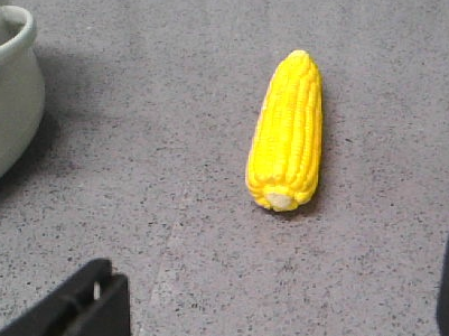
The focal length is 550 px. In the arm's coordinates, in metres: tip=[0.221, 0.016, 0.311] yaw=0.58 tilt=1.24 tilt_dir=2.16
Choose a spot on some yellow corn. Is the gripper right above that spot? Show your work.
Yellow corn: pixel (284, 156)
Going straight down, the gripper lands: below the picture
Error right in the picture ≈ -0.002 m
Error up in the picture ≈ 0.214 m
Picture right, in the arm's axes = (cos(yaw), sin(yaw)) = (cos(0.58), sin(0.58)) = (0.836, 0.548)
Picture up, in the arm's axes = (-sin(yaw), cos(yaw)) = (-0.548, 0.836)
Move = error right · picture right + error up · picture up = -0.002 · (0.836, 0.548) + 0.214 · (-0.548, 0.836) = (-0.119, 0.178) m
Goal = tip + move = (0.221, 0.016) + (-0.119, 0.178) = (0.102, 0.194) m
Length of the move = √((-0.119)² + 0.178²) = 0.214 m
Lined up (within 0.02 m)? 0.214 ≥ 0.02, so no
